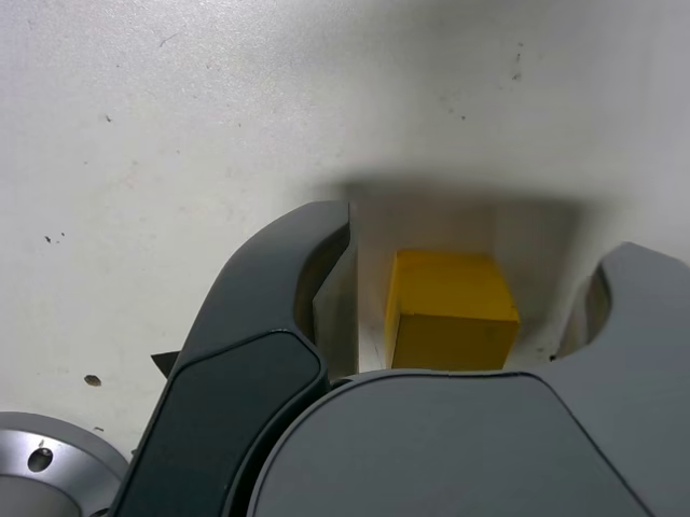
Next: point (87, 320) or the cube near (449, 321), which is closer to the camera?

the cube near (449, 321)

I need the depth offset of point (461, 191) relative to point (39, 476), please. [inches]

roughly -3 inches

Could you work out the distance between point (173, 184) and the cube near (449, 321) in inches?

roughly 4 inches

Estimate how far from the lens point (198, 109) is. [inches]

roughly 6 inches

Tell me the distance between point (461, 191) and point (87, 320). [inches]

roughly 7 inches

